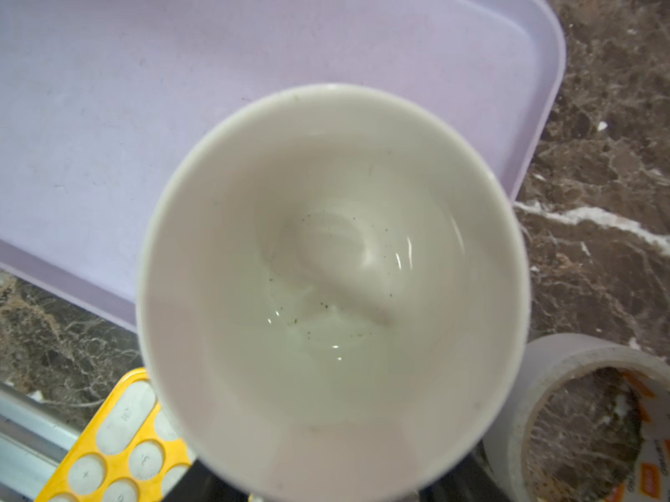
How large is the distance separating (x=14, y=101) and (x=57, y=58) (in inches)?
1.25

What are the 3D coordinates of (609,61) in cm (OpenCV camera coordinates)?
(14.8, -9.6, 15.4)

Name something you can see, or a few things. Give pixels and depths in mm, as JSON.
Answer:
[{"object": "tray", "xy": [63, 109], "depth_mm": 150}]

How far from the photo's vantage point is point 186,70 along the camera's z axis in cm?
15.0

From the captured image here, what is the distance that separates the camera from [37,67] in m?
0.15

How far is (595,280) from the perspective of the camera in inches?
5.97

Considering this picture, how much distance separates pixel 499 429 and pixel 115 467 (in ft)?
0.61

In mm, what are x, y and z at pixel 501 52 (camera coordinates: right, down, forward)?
(87, -97, 149)

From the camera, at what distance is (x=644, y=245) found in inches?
5.98

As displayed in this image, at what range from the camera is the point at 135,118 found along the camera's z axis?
0.491 feet

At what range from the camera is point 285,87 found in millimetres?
150

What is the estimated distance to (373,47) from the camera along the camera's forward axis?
0.492ft

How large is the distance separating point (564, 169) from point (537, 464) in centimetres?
14.6

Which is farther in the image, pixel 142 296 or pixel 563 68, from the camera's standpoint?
pixel 563 68

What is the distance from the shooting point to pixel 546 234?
0.498ft

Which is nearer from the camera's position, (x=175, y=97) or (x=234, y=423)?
(x=234, y=423)

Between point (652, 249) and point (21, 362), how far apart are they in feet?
1.13
